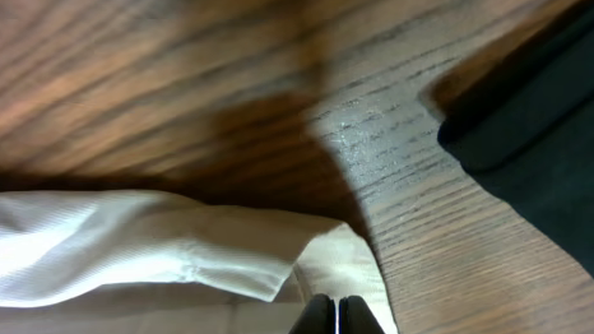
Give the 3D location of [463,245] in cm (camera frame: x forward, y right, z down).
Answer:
(14.6, 6.1, 2.9)

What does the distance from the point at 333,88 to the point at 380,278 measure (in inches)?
3.19

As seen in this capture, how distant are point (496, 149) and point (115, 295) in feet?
0.441

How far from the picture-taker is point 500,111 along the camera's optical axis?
9.8 centimetres

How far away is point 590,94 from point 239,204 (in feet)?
0.338

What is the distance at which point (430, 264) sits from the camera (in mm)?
153

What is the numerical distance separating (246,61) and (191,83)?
0.62 inches

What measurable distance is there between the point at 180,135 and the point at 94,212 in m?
0.041

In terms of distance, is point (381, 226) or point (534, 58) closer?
point (534, 58)

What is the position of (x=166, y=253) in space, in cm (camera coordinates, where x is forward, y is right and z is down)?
(13.6, -4.1, 2.7)

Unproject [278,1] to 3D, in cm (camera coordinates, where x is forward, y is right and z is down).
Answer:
(9.4, -0.4, -3.8)

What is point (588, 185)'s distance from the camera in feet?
0.376

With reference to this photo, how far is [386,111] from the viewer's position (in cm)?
11.1

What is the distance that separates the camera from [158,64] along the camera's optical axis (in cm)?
10.5

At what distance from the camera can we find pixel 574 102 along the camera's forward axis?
0.095 metres

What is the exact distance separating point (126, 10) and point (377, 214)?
0.303 feet

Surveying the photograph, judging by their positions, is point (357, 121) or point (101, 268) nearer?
point (357, 121)

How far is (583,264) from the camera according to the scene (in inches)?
5.69

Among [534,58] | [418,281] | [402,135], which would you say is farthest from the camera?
[418,281]

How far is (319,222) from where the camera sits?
130 mm

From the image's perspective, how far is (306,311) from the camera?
0.082 metres

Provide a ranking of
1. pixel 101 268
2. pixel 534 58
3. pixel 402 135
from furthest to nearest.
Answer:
pixel 101 268 > pixel 402 135 > pixel 534 58
